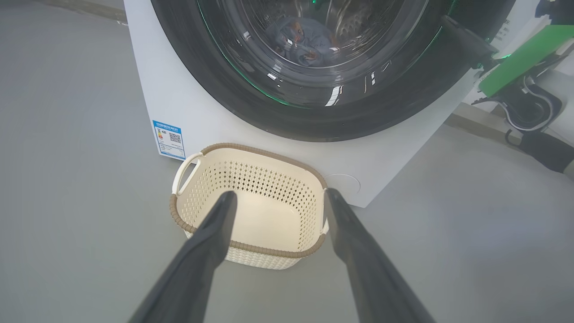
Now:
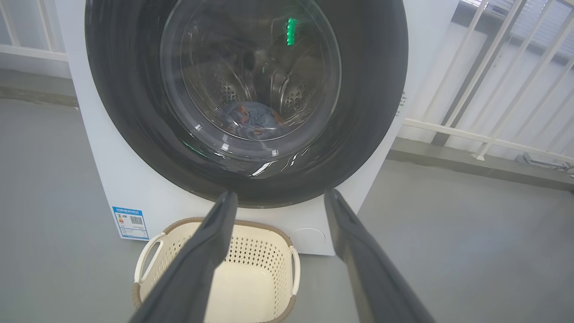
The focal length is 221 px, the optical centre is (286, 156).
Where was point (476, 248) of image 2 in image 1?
[515, 230]
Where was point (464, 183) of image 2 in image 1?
[519, 162]
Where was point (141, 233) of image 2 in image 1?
[179, 152]
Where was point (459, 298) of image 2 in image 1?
[486, 274]
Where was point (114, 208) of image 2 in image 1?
[154, 122]
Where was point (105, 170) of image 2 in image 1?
[146, 80]
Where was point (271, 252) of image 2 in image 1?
[303, 192]
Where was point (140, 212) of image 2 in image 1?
[179, 130]
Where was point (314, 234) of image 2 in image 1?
[350, 182]
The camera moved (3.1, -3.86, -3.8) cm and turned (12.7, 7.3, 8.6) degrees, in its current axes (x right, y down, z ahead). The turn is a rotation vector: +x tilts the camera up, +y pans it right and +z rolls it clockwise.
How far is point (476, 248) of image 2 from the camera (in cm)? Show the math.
Same point in image 1: (515, 230)
Lens distortion: too large to triangulate
Depth by eye: about 79.8 cm
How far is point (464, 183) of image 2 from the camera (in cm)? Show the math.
Same point in image 1: (519, 162)
Lens distortion: too large to triangulate
Depth by eye: about 121.5 cm
